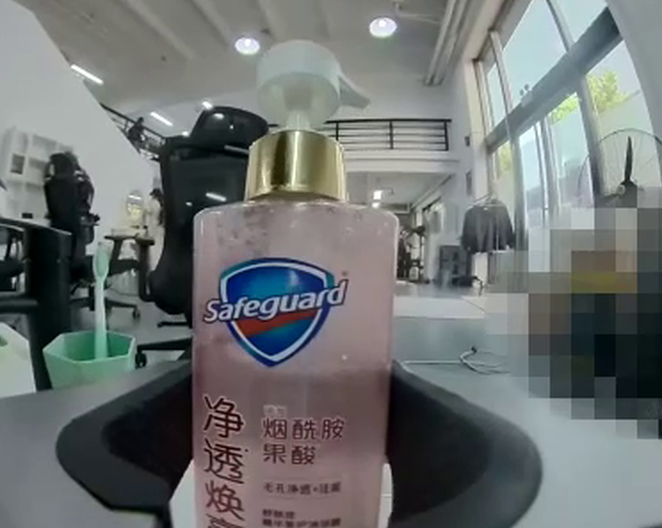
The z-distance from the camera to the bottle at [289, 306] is 0.2 feet.
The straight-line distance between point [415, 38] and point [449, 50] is 3.3 feet.
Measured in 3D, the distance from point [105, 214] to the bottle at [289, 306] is 17.5 feet.
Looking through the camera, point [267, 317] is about 0.2 feet away.
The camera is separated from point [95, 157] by 11.0 feet.
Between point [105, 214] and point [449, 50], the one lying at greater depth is point [449, 50].
